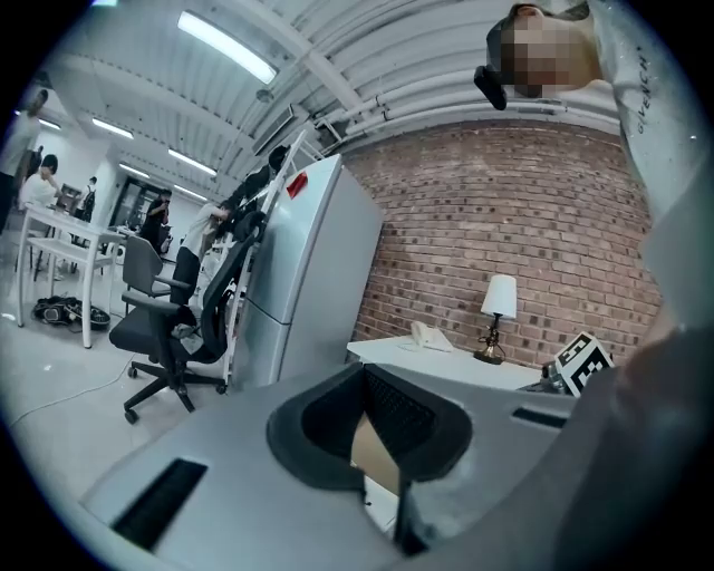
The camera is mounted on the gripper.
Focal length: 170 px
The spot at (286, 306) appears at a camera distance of 0.65 meters.
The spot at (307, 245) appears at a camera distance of 0.68 meters.
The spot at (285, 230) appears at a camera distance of 0.80 meters.
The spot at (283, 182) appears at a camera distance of 1.06 meters.
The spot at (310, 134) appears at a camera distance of 1.57 meters.
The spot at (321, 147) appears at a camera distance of 1.78 meters.
